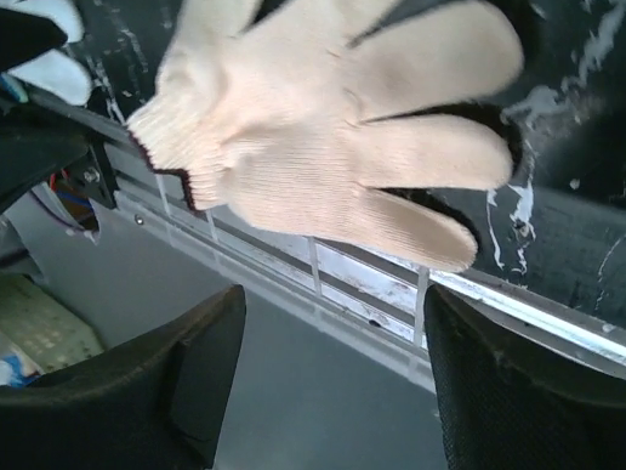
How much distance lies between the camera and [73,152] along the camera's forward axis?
19.8cm

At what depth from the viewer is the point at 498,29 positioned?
0.455 feet

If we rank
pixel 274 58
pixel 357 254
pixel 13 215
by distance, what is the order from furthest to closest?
pixel 13 215 > pixel 357 254 > pixel 274 58

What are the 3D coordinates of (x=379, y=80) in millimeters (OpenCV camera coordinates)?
(24, -56, 172)

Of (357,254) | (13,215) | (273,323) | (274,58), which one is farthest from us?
(13,215)

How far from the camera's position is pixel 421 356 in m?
0.255

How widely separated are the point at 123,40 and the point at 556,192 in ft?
0.825

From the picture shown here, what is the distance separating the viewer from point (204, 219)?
1.097 feet

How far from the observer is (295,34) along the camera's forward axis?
0.607ft

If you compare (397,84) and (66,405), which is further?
(397,84)

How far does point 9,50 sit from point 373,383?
0.261 meters

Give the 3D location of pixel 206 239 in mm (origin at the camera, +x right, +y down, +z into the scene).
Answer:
(-75, 3, 344)

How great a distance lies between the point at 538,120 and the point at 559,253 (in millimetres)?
52

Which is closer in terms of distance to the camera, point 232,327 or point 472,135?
point 232,327

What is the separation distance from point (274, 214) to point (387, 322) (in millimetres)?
90

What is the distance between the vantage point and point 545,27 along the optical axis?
136 millimetres

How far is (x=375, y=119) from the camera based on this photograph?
7.22 inches

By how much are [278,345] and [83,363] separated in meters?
0.274

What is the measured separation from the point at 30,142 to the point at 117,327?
0.481 m

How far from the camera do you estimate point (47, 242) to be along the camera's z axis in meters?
0.626

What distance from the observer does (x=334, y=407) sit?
1.140 feet

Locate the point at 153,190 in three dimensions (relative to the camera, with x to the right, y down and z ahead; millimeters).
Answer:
(-118, -33, 361)

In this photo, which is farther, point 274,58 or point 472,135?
point 274,58
